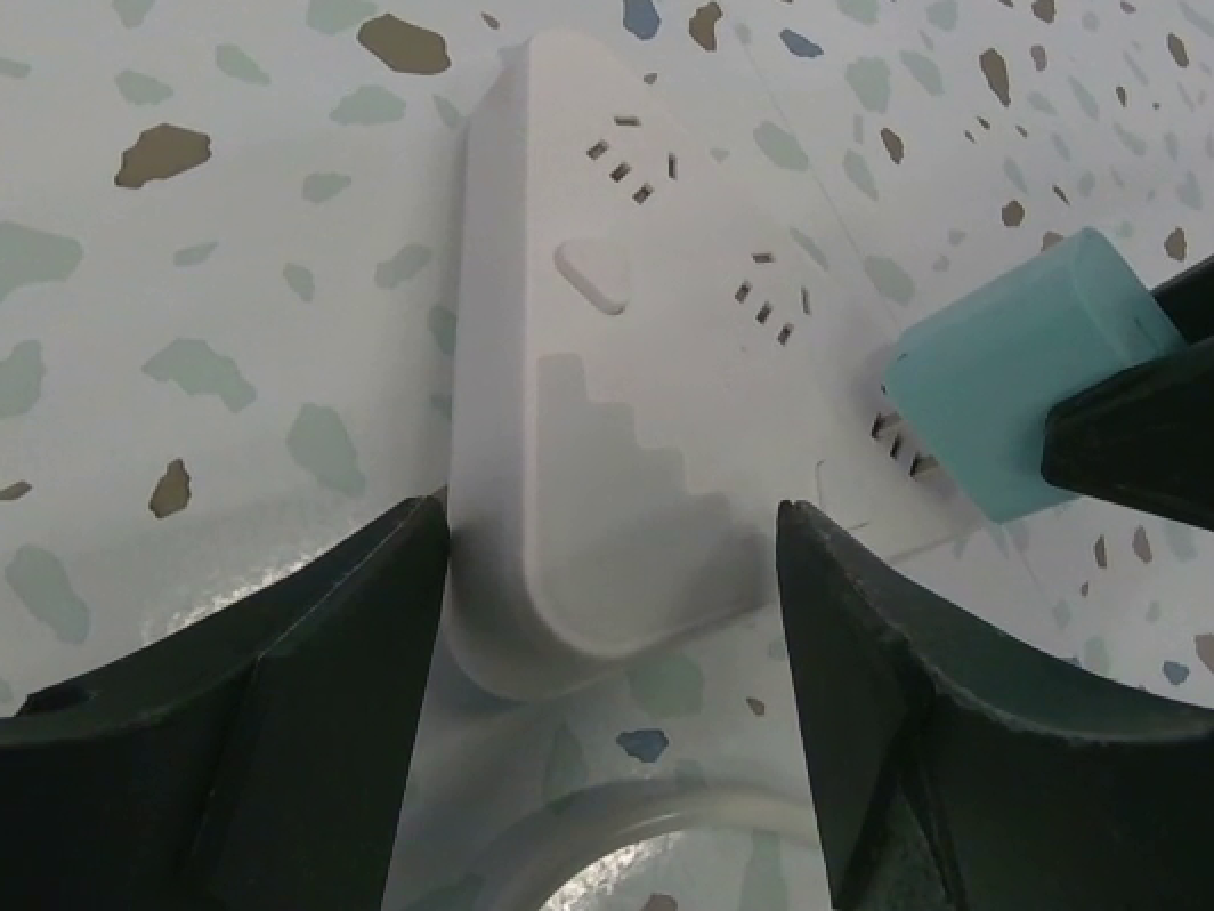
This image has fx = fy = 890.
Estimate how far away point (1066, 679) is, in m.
0.077
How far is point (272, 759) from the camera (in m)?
0.080
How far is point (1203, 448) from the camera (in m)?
0.136
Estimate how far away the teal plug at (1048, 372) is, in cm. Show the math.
Physical span ≈ 4.8 cm
Endpoints: (934, 454), (1153, 297)
Span in pixels = √((1153 − 934)² + (454 − 297)²) = 269 px
Depth = focal length × physical span / span in pixels = 890 × 4.8 / 269 = 15.9 cm
